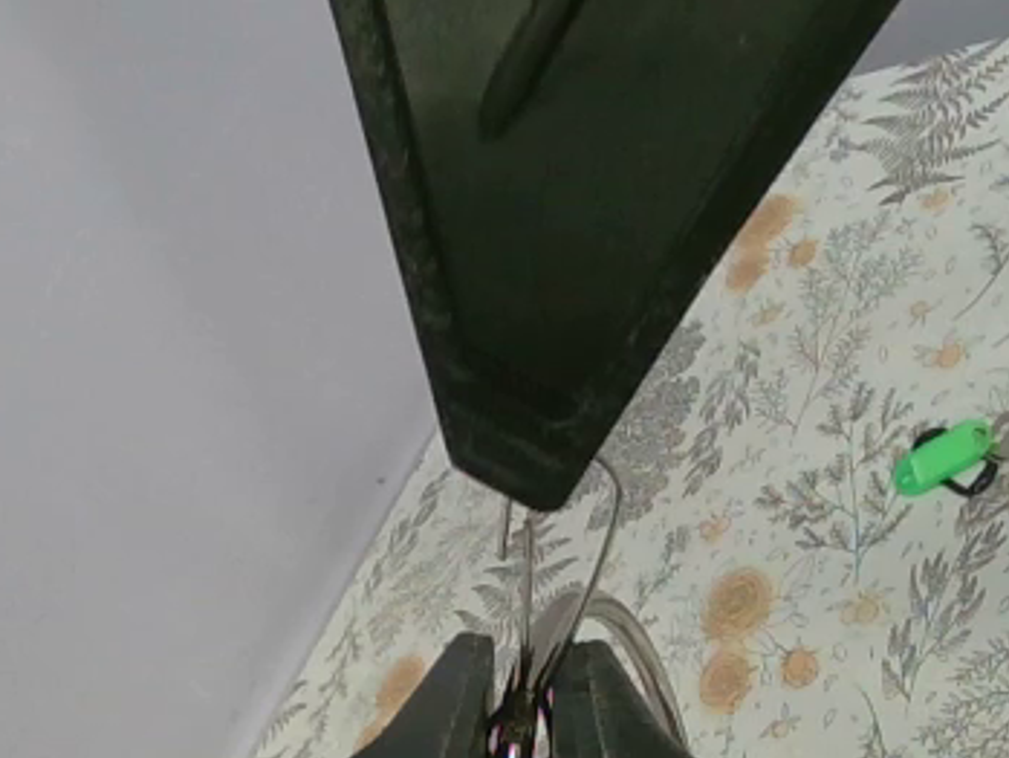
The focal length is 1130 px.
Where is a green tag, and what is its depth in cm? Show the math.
Location: (958, 449)
Endpoints: (894, 483), (991, 432)
Apparent size = sqrt((991 - 894)^2 + (483 - 432)^2) = 110 px
True size: about 4.7 cm
Distance = focal length * true size / apparent size = 1130 * 4.7 / 110 = 48.3 cm
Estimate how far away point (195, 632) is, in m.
0.755
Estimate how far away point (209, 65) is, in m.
0.728
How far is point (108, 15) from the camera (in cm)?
68.3
